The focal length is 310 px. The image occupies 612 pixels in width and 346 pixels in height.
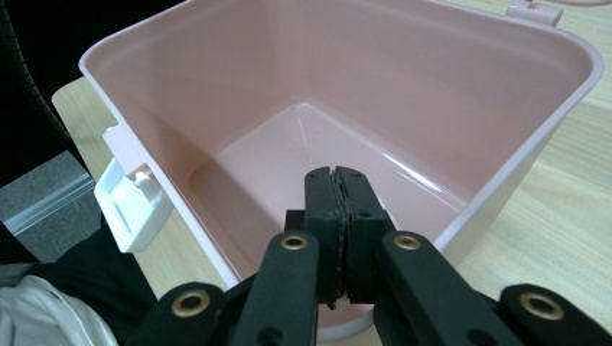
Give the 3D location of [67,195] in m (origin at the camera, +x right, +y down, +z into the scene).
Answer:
(-0.839, 0.081, 1.096)

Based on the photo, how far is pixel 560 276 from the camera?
186 mm

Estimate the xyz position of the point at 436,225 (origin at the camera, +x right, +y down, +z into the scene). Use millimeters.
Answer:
(91, 37, 217)

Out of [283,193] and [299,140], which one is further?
[299,140]

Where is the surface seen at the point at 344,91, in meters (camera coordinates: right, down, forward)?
(0.033, -0.069, 0.268)

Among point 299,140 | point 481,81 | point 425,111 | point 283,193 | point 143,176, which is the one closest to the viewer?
point 143,176

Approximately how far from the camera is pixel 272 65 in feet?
0.912

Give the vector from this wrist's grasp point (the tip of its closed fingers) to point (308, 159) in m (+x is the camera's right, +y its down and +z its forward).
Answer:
(-0.006, -0.018, 0.160)

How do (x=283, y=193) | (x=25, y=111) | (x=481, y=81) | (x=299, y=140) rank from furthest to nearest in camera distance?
(x=25, y=111), (x=299, y=140), (x=283, y=193), (x=481, y=81)

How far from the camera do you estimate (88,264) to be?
0.317m

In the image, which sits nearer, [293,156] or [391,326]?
[391,326]

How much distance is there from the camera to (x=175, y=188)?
9.1 cm

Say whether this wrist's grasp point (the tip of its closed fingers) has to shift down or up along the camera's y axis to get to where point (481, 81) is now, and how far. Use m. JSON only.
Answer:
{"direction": "up", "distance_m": 0.055}

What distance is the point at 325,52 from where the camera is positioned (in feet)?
0.831

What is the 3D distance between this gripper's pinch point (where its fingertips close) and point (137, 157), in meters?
0.074

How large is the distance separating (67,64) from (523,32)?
994mm

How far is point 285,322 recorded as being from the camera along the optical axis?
0.161ft

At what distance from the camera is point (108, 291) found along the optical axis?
0.991 ft

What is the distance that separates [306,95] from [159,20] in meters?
0.150

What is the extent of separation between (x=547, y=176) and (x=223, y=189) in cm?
25.0

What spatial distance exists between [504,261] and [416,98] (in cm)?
11.8

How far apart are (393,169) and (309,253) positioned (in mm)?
199

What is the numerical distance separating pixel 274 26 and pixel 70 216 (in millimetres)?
1128

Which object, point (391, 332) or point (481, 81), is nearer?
point (391, 332)

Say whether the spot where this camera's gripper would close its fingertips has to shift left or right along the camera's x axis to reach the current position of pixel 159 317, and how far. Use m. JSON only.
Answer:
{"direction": "left", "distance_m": 0.033}

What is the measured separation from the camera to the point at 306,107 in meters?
0.316

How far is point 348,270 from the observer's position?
0.259 ft
